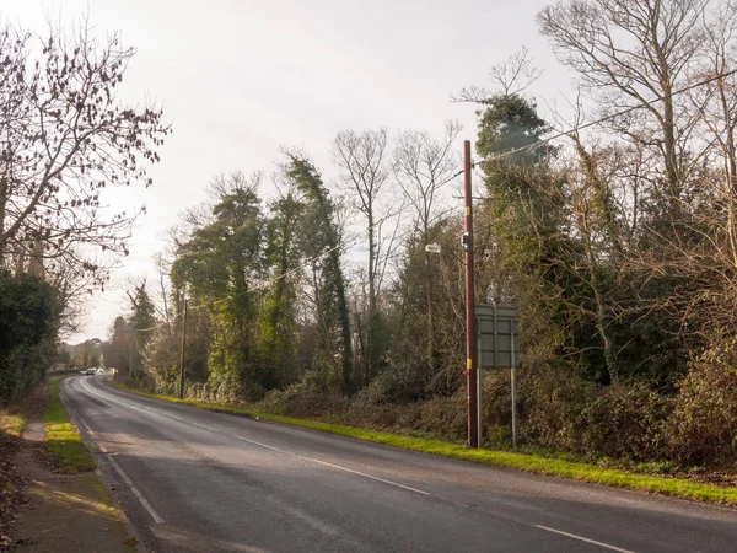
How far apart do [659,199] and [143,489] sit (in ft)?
52.9

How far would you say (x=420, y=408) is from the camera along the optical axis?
2273 cm

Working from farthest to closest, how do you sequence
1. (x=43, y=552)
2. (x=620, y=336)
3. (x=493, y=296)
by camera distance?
1. (x=493, y=296)
2. (x=620, y=336)
3. (x=43, y=552)

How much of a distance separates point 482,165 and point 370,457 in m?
13.9

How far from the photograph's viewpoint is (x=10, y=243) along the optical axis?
8.61 meters

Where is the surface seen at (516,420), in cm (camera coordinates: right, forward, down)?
(425, 1708, 415)

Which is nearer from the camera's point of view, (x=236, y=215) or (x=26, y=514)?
(x=26, y=514)

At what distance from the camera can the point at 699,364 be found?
12812 millimetres

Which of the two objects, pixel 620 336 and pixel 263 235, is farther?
pixel 263 235

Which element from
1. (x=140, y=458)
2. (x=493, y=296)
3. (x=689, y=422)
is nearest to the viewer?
(x=689, y=422)

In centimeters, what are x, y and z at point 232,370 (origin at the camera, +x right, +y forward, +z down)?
(-924, 4047, 640)

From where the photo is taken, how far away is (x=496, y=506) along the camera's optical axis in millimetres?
9305

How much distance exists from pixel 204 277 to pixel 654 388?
3365 centimetres

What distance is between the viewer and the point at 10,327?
18.8 meters

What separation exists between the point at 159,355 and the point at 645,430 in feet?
164

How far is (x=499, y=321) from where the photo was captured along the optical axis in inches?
683

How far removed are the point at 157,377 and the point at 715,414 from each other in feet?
179

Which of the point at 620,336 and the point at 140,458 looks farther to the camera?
the point at 620,336

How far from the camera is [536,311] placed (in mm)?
19047

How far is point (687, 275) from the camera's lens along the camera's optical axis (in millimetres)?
13961

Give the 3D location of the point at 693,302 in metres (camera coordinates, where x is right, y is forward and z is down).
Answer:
(7.60, 13.90, 0.62)

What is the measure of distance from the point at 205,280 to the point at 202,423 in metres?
20.4

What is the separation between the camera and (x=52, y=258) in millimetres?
8664
